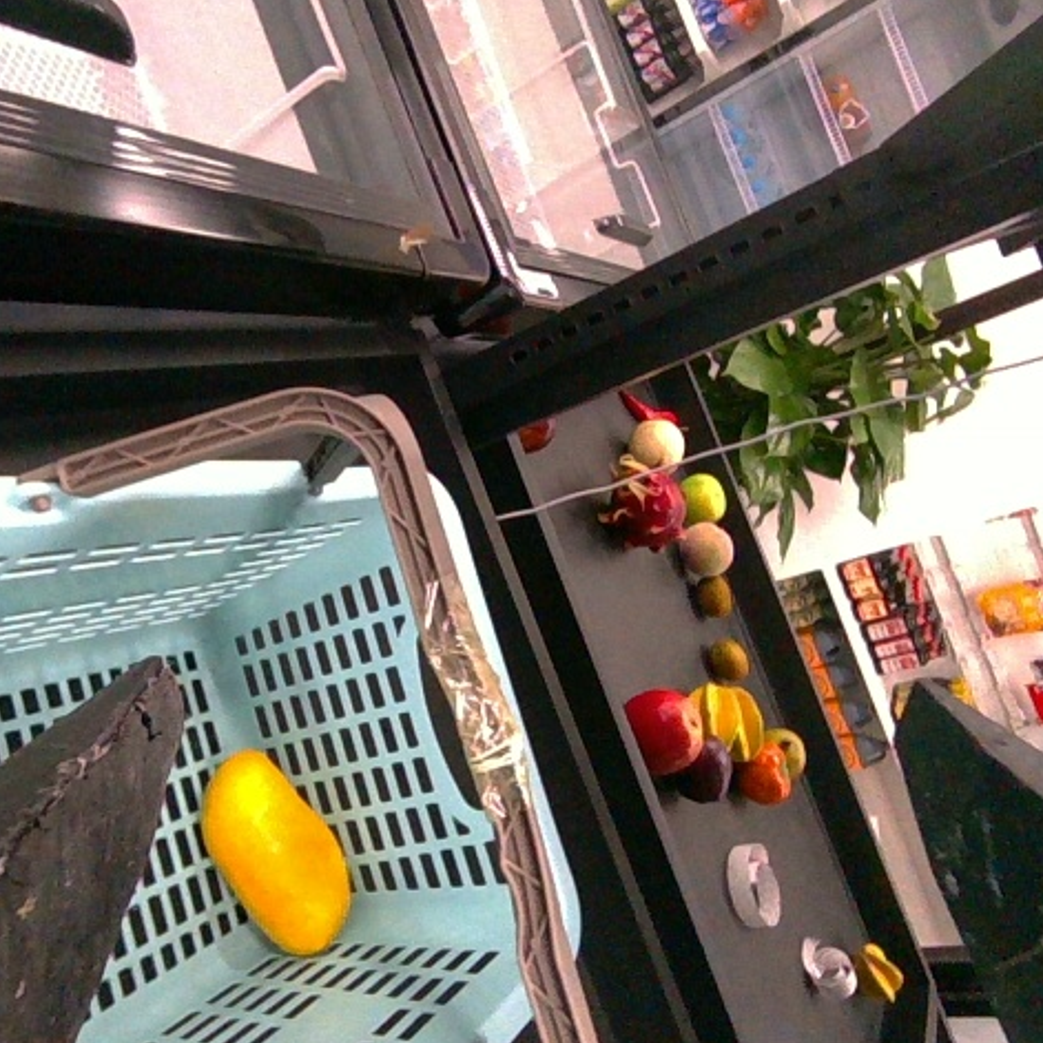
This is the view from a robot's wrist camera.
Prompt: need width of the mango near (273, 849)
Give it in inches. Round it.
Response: Approximately 3 inches.

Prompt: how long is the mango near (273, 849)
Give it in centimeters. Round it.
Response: It measures roughly 12 centimeters.

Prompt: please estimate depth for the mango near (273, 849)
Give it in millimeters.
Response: Roughly 515 millimeters from the viewpoint.

